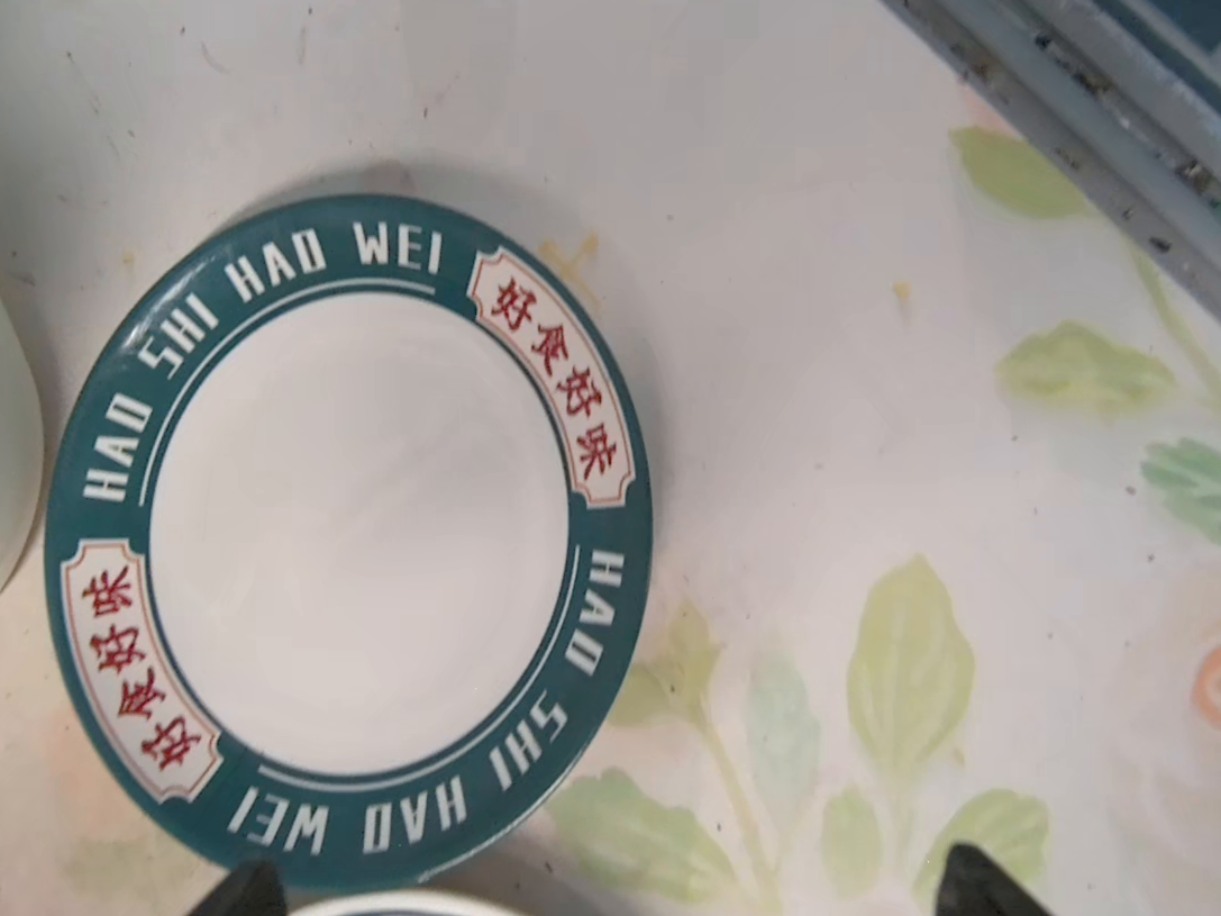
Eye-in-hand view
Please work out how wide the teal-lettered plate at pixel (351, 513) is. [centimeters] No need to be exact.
18
